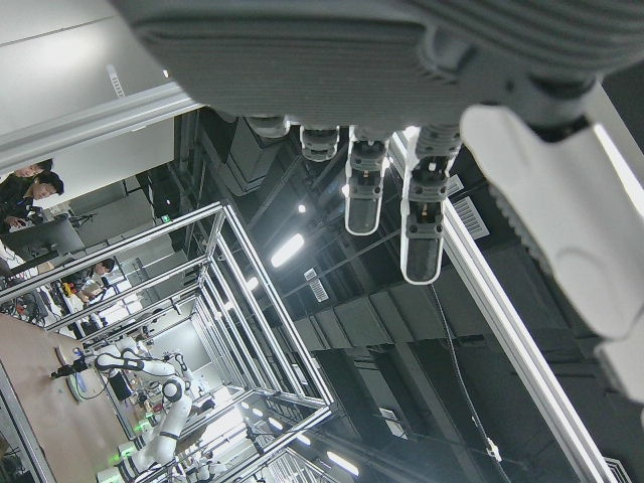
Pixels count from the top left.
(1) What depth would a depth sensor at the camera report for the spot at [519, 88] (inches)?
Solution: about 3.1 in
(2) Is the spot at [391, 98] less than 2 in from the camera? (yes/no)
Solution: no
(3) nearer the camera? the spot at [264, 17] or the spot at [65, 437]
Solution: the spot at [264, 17]
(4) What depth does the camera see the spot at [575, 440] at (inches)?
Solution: about 30.2 in
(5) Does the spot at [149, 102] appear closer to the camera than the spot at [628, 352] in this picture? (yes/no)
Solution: no
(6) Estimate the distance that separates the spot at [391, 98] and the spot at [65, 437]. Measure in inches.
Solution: about 108.0 in
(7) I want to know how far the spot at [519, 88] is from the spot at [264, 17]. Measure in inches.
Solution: about 1.7 in
